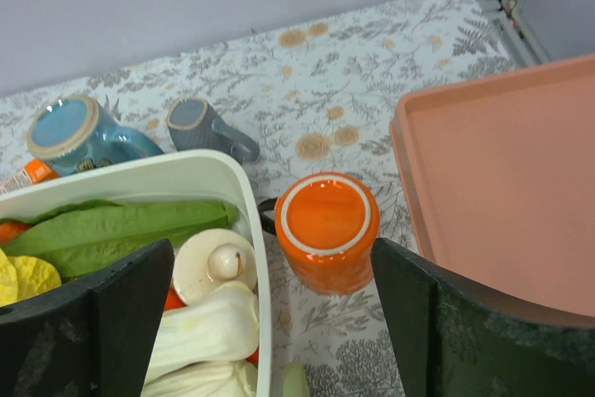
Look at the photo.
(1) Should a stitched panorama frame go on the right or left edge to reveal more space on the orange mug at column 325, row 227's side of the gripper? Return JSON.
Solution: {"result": "right"}
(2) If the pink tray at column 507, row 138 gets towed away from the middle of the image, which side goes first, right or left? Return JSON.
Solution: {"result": "right"}
